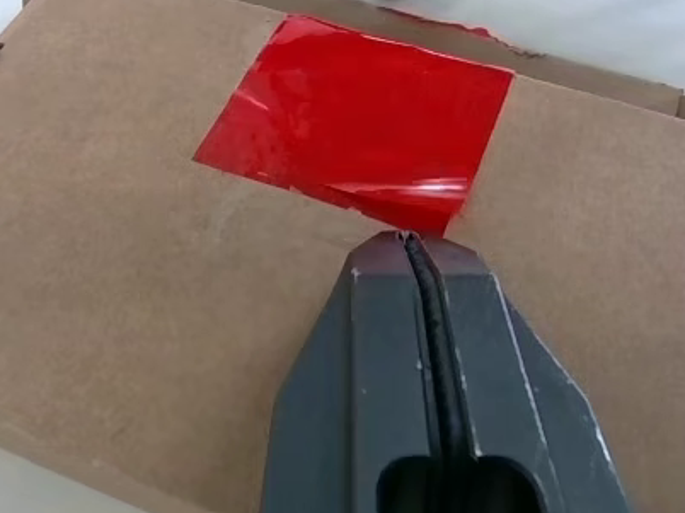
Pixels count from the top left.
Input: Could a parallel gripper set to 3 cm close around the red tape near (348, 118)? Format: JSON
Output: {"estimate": false}
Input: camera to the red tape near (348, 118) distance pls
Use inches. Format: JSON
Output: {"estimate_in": 5}
